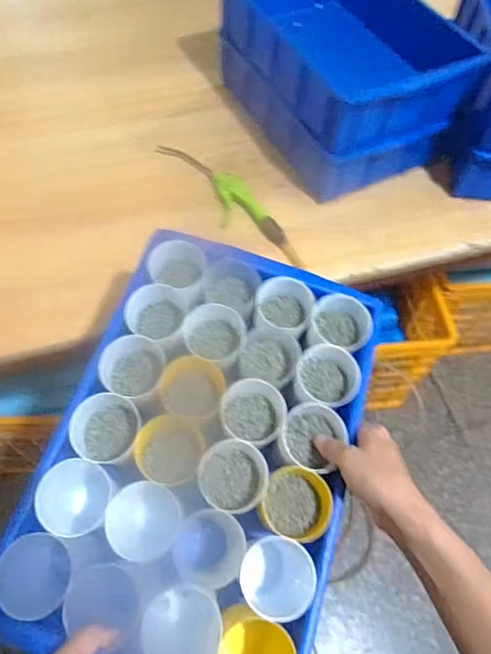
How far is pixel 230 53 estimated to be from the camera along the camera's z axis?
889 millimetres

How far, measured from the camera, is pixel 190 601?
49.6cm

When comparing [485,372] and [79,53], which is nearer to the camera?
[79,53]

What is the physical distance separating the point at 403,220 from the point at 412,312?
0.566 metres

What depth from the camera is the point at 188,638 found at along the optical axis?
19.19 inches

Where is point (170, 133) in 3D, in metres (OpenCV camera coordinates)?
(-0.145, -0.376, 0.945)

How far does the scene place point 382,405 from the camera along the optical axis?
4.747 feet

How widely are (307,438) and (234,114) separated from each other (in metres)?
0.678

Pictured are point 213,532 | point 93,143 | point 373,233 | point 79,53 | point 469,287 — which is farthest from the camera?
point 469,287

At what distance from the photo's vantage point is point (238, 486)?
0.484 metres

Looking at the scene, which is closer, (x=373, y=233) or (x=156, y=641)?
(x=156, y=641)

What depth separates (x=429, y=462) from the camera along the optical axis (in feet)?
4.462

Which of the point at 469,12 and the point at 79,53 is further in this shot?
the point at 79,53

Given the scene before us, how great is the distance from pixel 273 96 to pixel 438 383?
0.999 m

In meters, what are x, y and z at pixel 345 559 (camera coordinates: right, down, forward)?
(0.249, 0.578, 1.237)

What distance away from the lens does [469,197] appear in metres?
0.852

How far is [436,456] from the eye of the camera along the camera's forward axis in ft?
4.478

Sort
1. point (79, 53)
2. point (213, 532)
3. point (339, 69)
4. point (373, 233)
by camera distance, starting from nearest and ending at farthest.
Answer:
point (213, 532) < point (339, 69) < point (373, 233) < point (79, 53)

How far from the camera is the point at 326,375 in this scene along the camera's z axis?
53.7 cm

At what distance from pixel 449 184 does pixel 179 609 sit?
76.5 centimetres

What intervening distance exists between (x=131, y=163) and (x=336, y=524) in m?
0.744

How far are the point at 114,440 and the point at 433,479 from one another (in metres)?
1.111

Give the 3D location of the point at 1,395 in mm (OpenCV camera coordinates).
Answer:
(-555, 155, 1127)
